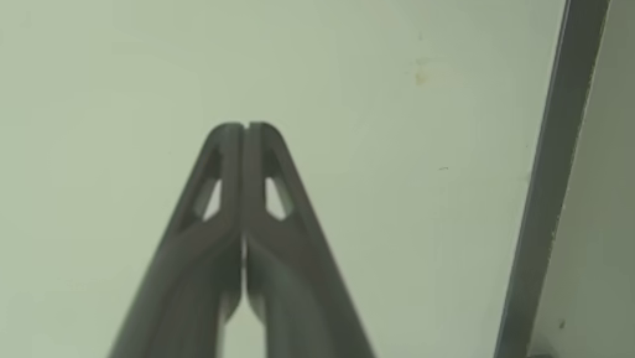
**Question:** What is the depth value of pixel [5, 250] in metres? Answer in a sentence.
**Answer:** It's 0.670 m away.

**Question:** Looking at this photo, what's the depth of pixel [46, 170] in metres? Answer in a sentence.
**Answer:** I'd say 0.632 m.

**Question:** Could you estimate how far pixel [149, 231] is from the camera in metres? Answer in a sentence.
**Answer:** It's 0.688 m away.

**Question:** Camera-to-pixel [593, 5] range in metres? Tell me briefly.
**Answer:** Somewhere near 0.683 m.

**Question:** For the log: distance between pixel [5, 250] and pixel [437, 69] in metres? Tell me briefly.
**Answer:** approx 0.530 m

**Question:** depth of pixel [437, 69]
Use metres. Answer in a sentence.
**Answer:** It's 0.685 m away.

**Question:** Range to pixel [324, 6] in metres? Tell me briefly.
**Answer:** About 0.611 m.

